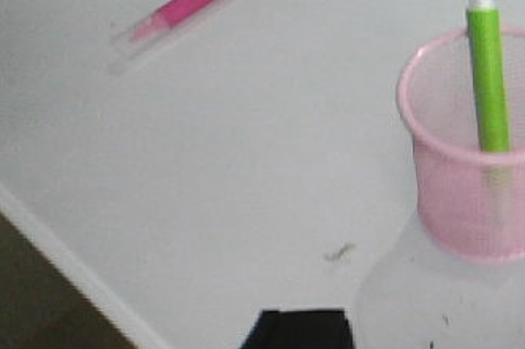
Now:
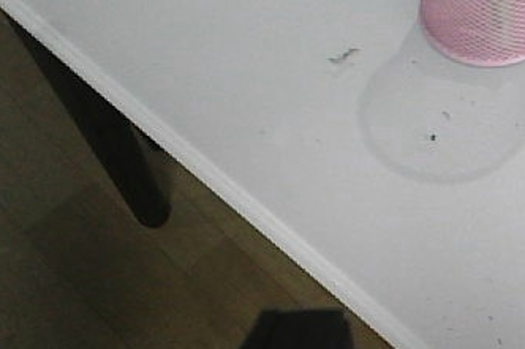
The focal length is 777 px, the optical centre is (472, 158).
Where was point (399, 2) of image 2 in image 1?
[397, 191]
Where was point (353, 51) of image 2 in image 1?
[349, 247]
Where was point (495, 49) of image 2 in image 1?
[496, 247]
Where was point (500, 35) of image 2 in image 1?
[501, 234]
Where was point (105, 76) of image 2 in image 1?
[92, 278]
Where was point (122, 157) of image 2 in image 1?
hidden
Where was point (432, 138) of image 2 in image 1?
[431, 346]
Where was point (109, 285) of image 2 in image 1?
out of view
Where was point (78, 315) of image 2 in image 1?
out of view
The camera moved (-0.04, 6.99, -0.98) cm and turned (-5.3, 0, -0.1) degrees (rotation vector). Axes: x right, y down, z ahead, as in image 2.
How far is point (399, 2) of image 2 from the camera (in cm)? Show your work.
Match in image 1: (397, 191)
Lens distortion: small
Without the rotation = (397, 191) rotated by (5.3, 0, 0.1) degrees = (397, 119)
Shift in y = 119 − 2 = 117 px
Pixels from centre = 119 − 158 = -39 px
Depth = (focal length × move down − pixels from centre × move ahead) ÷ shift = (777 × 6.99 − (-39) × (-0.98)) ÷ 117 = (5431.23 − 38.22) ÷ 117 = 5393.01 ÷ 117 = 46.1 cm
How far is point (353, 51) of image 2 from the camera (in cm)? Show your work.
Match in image 1: (349, 247)
Lens distortion: small
Without the rotation = (349, 247) rotated by (5.3, 0, 0.1) degrees = (350, 175)
Shift in y = 175 − 51 = 124 px
Pixels from centre = 175 − 158 = 17 px
Depth = (focal length × move down − pixels from centre × move ahead) ÷ shift = (777 × 6.99 − 17 × (-0.98)) ÷ 124 = (5431.23 − (-16.66)) ÷ 124 = 5447.89 ÷ 124 = 43.9 cm
